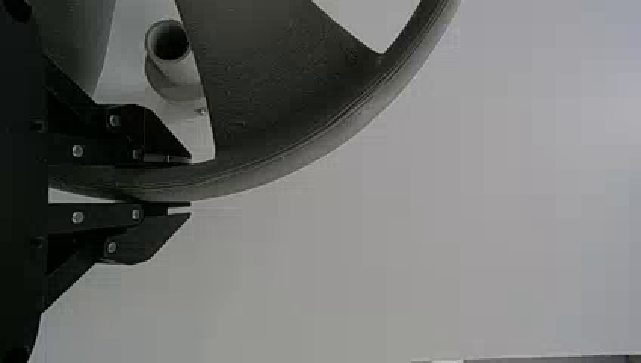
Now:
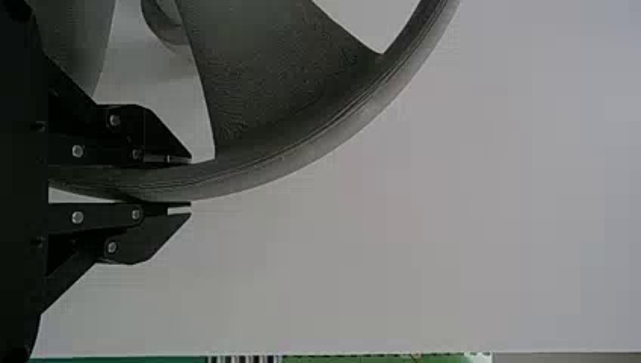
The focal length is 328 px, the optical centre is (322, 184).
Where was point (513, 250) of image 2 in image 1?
[462, 271]
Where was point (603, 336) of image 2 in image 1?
[537, 344]
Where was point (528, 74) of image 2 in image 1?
[473, 122]
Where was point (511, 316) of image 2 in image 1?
[461, 329]
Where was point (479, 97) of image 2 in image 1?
[433, 141]
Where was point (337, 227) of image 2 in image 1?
[311, 253]
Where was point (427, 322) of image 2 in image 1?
[389, 336]
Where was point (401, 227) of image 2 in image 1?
[366, 253]
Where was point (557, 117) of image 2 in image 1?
[497, 158]
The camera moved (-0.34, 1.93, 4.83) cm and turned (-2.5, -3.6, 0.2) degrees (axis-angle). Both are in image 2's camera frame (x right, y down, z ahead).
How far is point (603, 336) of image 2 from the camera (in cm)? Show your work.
Same point in image 1: (537, 344)
Lens distortion: small
Corrected for the turn = (537, 344) rotated by (2.5, 3.6, -0.2) degrees = (563, 332)
Parallax in x = 563 - 603 = -40 px
Pixels from centre = 563 - 322 = 241 px
Depth = (focal length × move right - pixels from centre × move ahead) / parallax = (328 × (-0.34) - 241 × 4.83) / (-40) = (-111.52 - 1164.03) / (-40) = -1275.55 / (-40) = 31.9 cm
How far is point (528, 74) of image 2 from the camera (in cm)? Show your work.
Same point in image 1: (473, 122)
Lens distortion: small
Corrected for the turn = (473, 122) rotated by (2.5, 3.6, -0.2) degrees = (500, 104)
Parallax in y = 104 - 74 = 30 px
Pixels from centre = 104 - 184 = -80 px
Depth = (focal length × move down - pixels from centre × move ahead) / parallax = (328 × 1.93 - (-80) × 4.83) / 30 = (633.04 - (-386.4)) / 30 = 1019.44 / 30 = 34.0 cm
